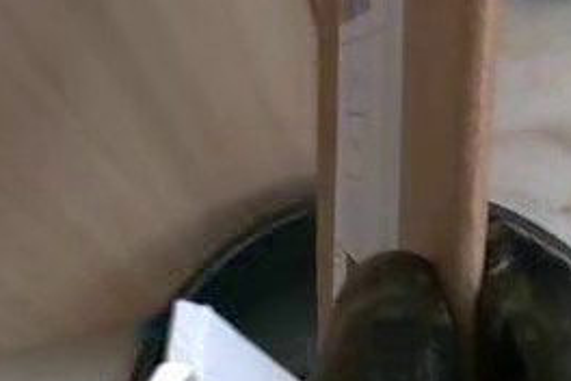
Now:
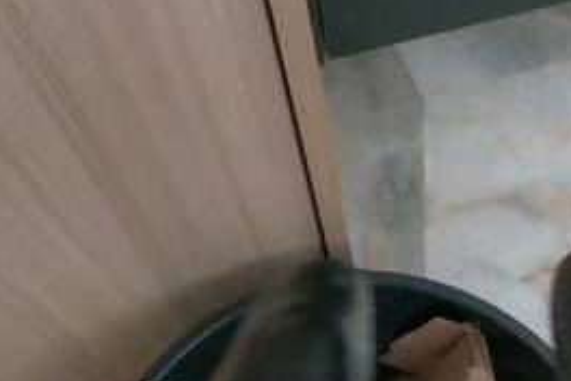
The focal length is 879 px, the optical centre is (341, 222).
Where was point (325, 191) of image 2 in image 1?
hidden
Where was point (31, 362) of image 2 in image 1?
[72, 286]
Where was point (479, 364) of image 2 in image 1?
hidden
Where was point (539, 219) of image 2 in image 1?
out of view
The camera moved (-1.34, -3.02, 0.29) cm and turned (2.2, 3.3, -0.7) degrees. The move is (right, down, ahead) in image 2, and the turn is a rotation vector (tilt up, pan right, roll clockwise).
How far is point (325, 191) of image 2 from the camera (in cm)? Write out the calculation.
In image 1: hidden, so can't triangulate
Depth ≈ 49.4 cm
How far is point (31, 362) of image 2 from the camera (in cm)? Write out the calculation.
In image 1: (72, 286)
Lens distortion: small
Without the rotation = (72, 286) rotated by (-2.2, -3.3, 0.7) degrees = (14, 318)
Parallax in y = 318 - 362 = -44 px
Pixels from centre = 318 - 222 = 96 px
Depth = (focal length * move down - pixels from centre * move ahead) / parallax = (879 * (-3.02) - 96 * 0.29) / (-44) = (-2654.58 - 27.84) / (-44) = -2682.42 / (-44) = 61.0 cm
